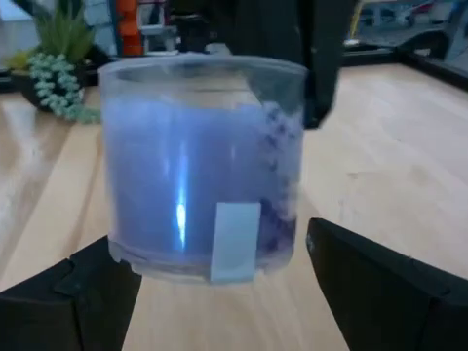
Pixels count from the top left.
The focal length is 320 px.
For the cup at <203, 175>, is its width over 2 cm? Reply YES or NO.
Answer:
YES.
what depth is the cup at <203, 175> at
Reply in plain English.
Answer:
The camera is separated from the cup at <203, 175> by 6.3 cm.
